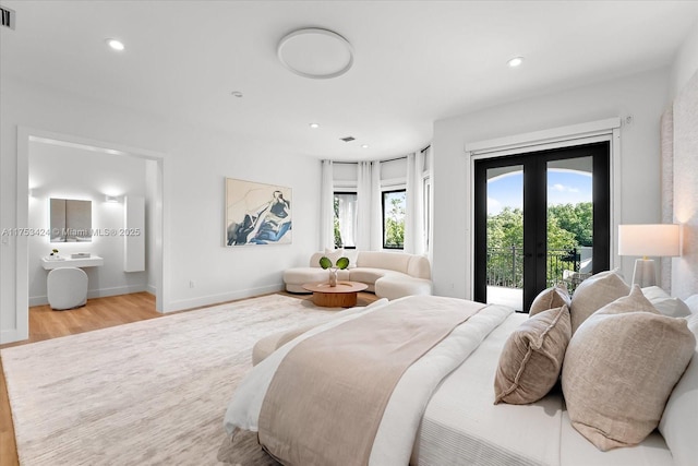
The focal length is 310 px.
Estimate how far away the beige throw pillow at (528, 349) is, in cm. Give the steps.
Endpoints: (546, 310), (517, 405)
Physical size ≈ 37.3 cm
Apparent size = √((546 − 517)² + (405 − 310)²) = 99 px
Depth = focal length × physical size ÷ apparent size = 310 × 37.3 ÷ 99 = 116.8 cm
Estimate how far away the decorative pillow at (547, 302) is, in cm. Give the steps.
Endpoints: (529, 308), (570, 300)
Physical size ≈ 22.5 cm
Apparent size = √((570 − 529)² + (308 − 300)²) = 42 px
Depth = focal length × physical size ÷ apparent size = 310 × 22.5 ÷ 42 = 166.1 cm
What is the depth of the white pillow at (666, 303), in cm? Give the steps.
Endpoints: (641, 288), (688, 315)
Physical size ≈ 26.9 cm
Apparent size = √((688 − 641)² + (315 − 288)²) = 54 px
Depth = focal length × physical size ÷ apparent size = 310 × 26.9 ÷ 54 = 154.4 cm
